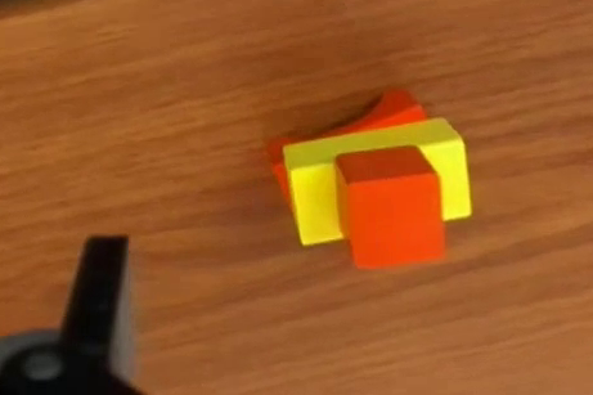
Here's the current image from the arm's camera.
**Question:** Say how far the orange block at x=382, y=178 is from the yellow block at x=309, y=156.
A) 8.6 centimeters
B) 4.0 centimeters
**Answer:** B

**Question:** Along the viewing direction, how far away is the yellow block at x=309, y=156?
A) 61.0 centimeters
B) 33.7 centimeters
**Answer:** B

**Question:** What's the actual width across the orange block at x=382, y=178?
A) 3.2 centimeters
B) 0.7 centimeters
C) 6.9 centimeters
D) 1.5 centimeters
**Answer:** A

